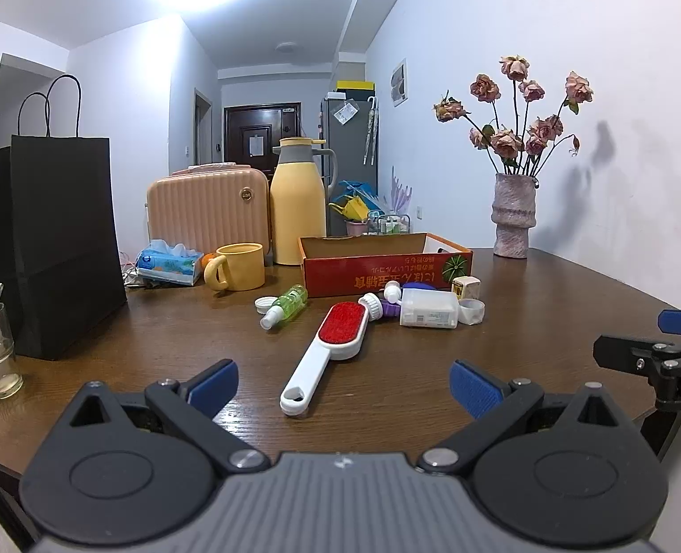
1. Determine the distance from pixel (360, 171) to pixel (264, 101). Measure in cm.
Around 238.6cm.
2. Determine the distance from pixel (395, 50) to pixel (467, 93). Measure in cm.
Around 140.0cm.
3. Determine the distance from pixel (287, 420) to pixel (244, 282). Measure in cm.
Around 39.0cm.
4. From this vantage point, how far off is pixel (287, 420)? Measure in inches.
Around 11.3in.
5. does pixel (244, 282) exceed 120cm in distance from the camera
No.
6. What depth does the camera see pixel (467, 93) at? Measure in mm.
Around 1375mm.
